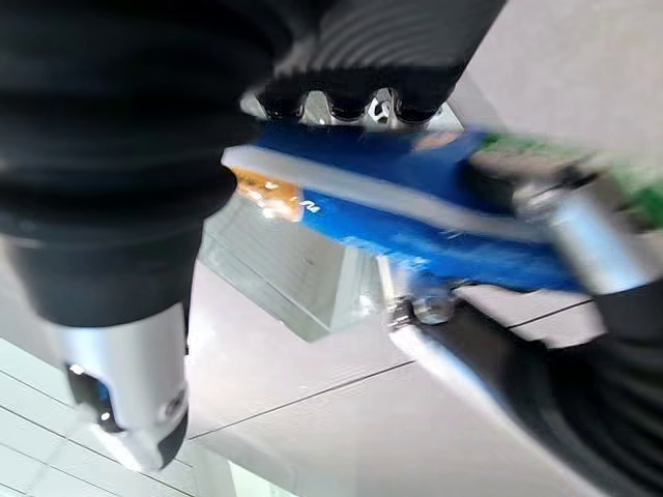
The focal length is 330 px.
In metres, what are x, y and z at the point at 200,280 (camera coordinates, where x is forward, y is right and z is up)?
(0.681, -0.245, -0.035)

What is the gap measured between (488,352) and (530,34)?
46.8 centimetres

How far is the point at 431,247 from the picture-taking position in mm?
146

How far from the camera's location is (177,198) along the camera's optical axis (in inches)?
2.38

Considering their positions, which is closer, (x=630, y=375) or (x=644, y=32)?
(x=630, y=375)

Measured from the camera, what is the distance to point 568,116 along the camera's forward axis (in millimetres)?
464

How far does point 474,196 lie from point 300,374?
2.547ft

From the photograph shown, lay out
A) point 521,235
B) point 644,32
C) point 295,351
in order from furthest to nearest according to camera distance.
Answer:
1. point 295,351
2. point 644,32
3. point 521,235

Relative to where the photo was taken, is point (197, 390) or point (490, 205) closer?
point (490, 205)

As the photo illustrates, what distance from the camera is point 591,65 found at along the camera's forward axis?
1.375ft

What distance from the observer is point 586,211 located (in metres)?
0.099

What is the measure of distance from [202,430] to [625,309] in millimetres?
1293

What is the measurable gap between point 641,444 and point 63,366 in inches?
7.04

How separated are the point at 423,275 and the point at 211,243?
1.782 ft

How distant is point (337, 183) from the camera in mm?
146

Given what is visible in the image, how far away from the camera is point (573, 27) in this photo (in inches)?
15.69

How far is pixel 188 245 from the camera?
6.9cm

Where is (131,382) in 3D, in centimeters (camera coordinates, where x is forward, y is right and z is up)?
(7.2, -4.1, -2.6)

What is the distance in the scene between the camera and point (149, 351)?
7.0 centimetres

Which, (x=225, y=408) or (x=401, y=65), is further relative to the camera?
(x=225, y=408)

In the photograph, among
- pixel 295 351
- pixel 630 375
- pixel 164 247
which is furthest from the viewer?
pixel 295 351

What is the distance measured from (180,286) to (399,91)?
8.9 cm

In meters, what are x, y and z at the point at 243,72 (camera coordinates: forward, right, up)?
(0.063, -0.014, 0.037)
